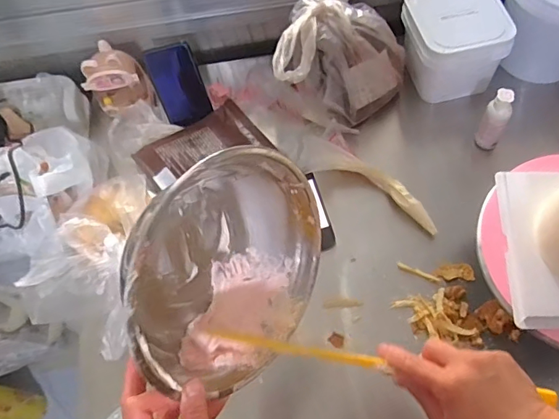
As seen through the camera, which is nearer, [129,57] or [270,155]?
[270,155]

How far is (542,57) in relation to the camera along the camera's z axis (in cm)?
83.6

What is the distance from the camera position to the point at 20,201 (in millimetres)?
815

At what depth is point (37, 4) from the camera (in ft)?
3.199

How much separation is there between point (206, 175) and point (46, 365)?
122.8 centimetres

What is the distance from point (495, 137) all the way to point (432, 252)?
227 millimetres

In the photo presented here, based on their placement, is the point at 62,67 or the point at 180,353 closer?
the point at 180,353

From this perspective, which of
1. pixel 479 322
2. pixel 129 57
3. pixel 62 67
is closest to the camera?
pixel 479 322

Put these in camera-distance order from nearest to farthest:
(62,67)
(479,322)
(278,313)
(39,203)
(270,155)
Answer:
(270,155) < (278,313) < (479,322) < (39,203) < (62,67)

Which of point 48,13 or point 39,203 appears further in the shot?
point 48,13

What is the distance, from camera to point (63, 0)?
989mm

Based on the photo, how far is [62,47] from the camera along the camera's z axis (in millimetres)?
1027

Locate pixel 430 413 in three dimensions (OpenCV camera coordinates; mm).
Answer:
(130, 173, 390)

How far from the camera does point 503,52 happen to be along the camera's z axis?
78.3 cm

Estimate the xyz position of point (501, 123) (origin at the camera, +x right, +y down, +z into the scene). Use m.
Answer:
(0.374, -0.145, 0.751)

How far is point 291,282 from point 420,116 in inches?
21.07

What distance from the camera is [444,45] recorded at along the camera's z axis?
2.541 ft

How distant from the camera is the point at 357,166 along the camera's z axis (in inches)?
31.96

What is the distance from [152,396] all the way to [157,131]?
1.854 feet

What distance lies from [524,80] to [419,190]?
1.118 feet

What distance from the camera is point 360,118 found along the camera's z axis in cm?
85.8

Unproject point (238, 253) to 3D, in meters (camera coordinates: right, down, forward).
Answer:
(-0.039, 0.047, 0.540)
